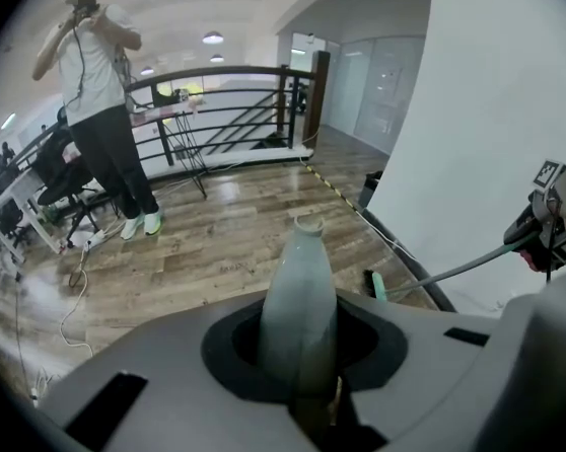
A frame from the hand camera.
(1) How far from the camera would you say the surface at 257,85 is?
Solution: 6.5 feet
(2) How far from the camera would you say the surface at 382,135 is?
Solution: 7.6 feet
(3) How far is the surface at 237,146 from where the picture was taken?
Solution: 8.7 feet
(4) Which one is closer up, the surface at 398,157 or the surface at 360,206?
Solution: the surface at 398,157
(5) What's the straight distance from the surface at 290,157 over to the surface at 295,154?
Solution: 0.3 feet
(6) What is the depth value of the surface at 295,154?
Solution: 5.6 feet
